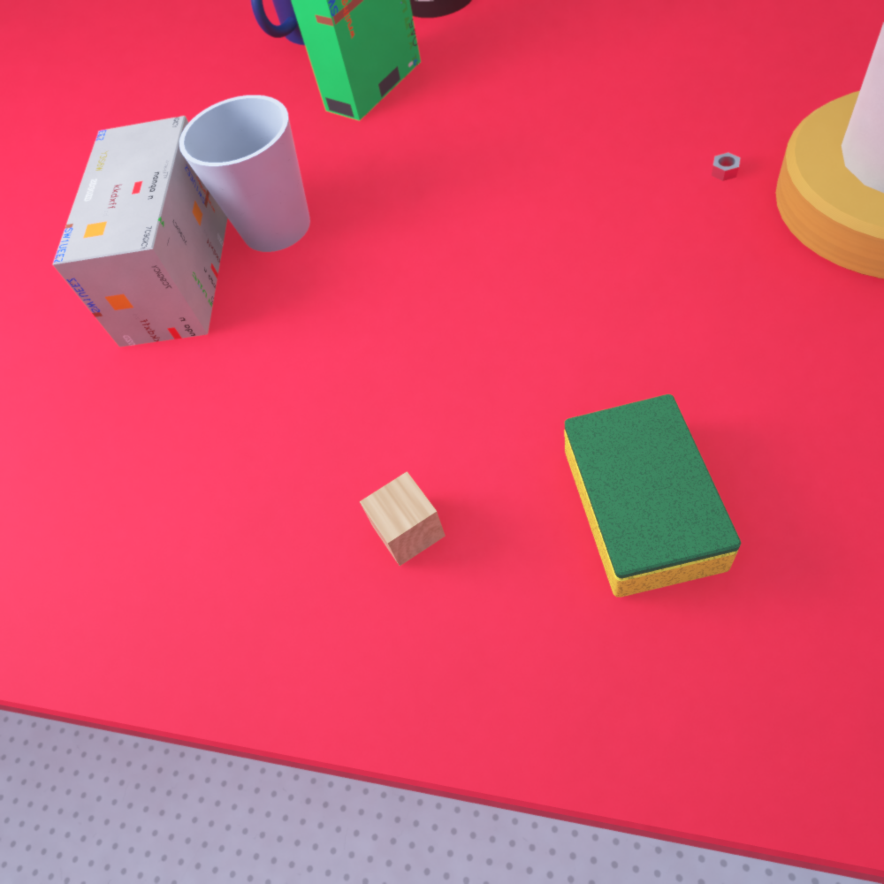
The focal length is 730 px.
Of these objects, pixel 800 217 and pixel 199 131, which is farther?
pixel 199 131

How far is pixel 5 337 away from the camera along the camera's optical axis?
51.3cm

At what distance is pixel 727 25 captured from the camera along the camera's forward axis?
0.579m

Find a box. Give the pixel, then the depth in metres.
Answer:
(143,237), 0.426 metres

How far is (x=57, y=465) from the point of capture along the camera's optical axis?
0.444 meters

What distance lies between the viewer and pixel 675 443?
0.352 m

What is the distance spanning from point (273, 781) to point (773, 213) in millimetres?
932

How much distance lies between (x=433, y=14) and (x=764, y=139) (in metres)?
0.322

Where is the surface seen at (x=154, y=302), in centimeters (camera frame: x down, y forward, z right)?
(-8.7, 45.6, -17.9)

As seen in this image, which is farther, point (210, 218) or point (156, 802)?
point (156, 802)

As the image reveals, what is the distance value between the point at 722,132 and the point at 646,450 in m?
0.289

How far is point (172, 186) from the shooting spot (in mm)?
457

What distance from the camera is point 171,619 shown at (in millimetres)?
377

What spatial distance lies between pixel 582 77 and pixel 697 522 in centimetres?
40.2

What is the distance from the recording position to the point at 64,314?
0.517 m

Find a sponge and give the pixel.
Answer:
[649, 496]

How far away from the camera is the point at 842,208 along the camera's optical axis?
1.345ft

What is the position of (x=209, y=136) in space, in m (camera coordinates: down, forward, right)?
(-0.204, 0.489, -0.155)

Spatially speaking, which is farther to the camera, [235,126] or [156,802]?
[156,802]
